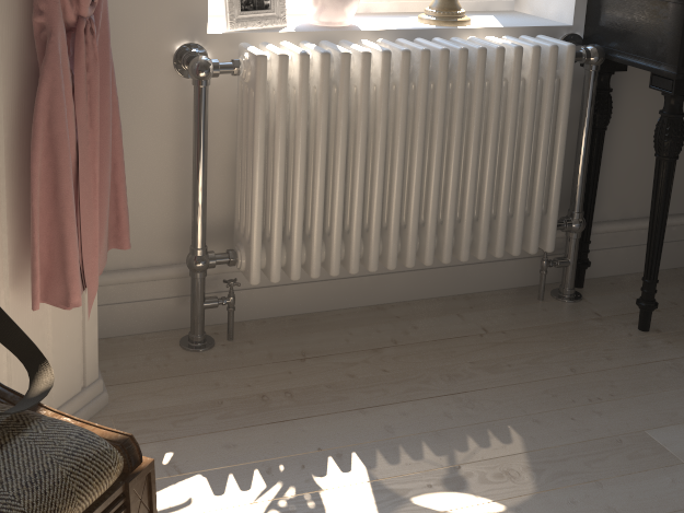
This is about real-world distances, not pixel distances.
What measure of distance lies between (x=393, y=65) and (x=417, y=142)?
18cm

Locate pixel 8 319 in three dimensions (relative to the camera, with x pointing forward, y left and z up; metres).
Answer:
(1.06, 0.37, -0.07)

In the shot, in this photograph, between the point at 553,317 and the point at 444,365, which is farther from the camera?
the point at 553,317

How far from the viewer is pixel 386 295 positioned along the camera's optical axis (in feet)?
8.13

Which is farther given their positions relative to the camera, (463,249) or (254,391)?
(463,249)

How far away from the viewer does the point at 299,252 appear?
2.16m

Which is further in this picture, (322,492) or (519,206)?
(519,206)

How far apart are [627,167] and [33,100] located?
5.49 feet

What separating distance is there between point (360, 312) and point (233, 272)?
0.34 meters

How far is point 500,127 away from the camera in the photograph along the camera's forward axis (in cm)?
230

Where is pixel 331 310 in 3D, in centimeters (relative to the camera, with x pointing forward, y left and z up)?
(243, 3, -13)

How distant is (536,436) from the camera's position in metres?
1.97

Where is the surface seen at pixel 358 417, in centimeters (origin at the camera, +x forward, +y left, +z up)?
(199, -3, -31)

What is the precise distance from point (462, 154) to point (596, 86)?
435 millimetres

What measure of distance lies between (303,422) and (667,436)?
2.32 ft

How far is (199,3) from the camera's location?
203cm

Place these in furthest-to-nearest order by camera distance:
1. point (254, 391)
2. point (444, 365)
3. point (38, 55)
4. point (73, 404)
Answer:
point (444, 365) → point (254, 391) → point (73, 404) → point (38, 55)

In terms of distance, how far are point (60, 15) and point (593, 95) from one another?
1.40 metres

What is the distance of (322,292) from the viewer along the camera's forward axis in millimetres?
2402

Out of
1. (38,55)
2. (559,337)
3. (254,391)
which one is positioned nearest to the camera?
(38,55)

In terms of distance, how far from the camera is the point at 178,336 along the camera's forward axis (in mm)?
2255

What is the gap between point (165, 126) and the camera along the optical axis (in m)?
2.10

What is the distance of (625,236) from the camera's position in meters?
2.72
